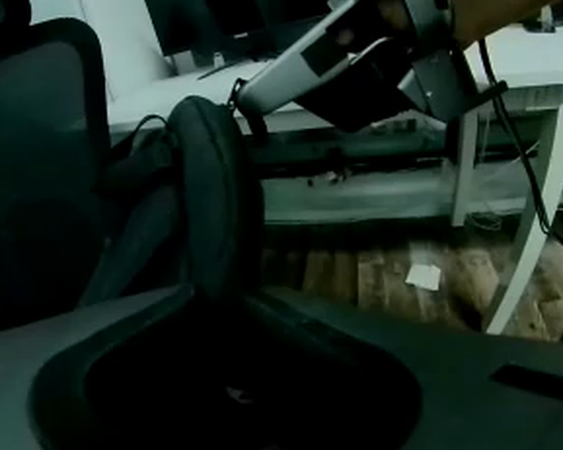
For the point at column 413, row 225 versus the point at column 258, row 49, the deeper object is the point at column 413, row 225.
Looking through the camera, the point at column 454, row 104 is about 18 cm away.
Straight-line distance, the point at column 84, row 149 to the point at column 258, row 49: 80 cm.
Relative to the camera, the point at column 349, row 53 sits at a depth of 16 cm.
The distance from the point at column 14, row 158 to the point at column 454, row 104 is 58 cm.
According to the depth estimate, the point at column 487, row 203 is 134 cm from the camera.
